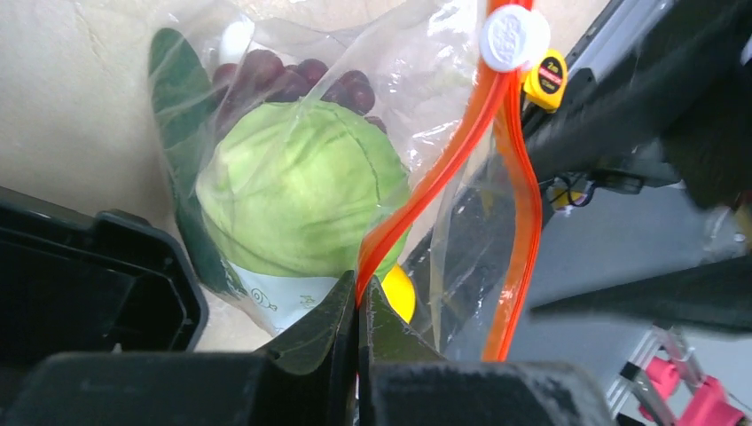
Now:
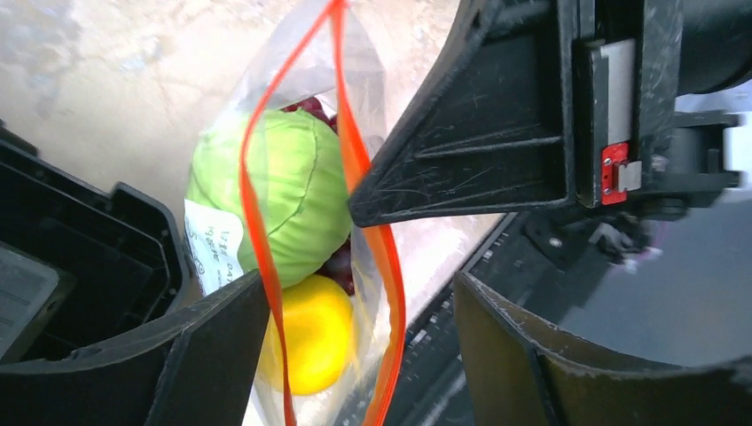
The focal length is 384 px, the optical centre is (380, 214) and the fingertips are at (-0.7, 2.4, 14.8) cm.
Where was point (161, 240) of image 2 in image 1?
[166, 270]
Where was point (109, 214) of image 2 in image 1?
[83, 246]
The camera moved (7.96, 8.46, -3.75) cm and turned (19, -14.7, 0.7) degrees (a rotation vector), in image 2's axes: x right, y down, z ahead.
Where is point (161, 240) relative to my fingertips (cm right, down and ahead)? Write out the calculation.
Match in image 1: (166, 270)
Lens distortion: small
Without the rotation = (166, 270) rotated by (-19, 14.7, -0.7) degrees = (268, 401)
Shift in y = 401 - 240 = 161 px
Pixels from centre = 401 - 214 = 187 px
Depth = (focal length * move down - pixels from centre * move ahead) / shift = (384 * 8.46 - 187 * (-3.75)) / 161 = (3248.64 - (-701.25)) / 161 = 3949.89 / 161 = 24.5 cm
Right of the camera = (x - centre x) * depth / focal length = (161 - 380) * 24.5 / 384 = -14.0 cm
Down from the camera = (y - centre y) * depth / focal length = (240 - 214) * 24.5 / 384 = 1.7 cm
Offset = (right, down, depth) - fingertips = (-14.0, 1.7, 24.5) - (-0.7, 2.4, 14.8) = (-13.3, -0.7, 9.7) cm
Between the fingers? no
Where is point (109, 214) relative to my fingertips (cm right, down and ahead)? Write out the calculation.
Match in image 1: (83, 246)
Lens distortion: small
Without the rotation = (83, 246) rotated by (-19, 14.7, -0.7) degrees = (202, 371)
Shift in y = 371 - 214 = 157 px
Pixels from centre = 371 - 214 = 157 px
Depth = (focal length * move down - pixels from centre * move ahead) / shift = (384 * 8.46 - 157 * (-3.75)) / 157 = (3248.64 - (-588.75)) / 157 = 3837.39 / 157 = 24.4 cm
Right of the camera: about -17.4 cm
Down from the camera: about 0.0 cm
Offset = (right, down, depth) - fingertips = (-17.4, 0.0, 24.4) - (-0.7, 2.4, 14.8) = (-16.7, -2.4, 9.6) cm
Between the fingers? no
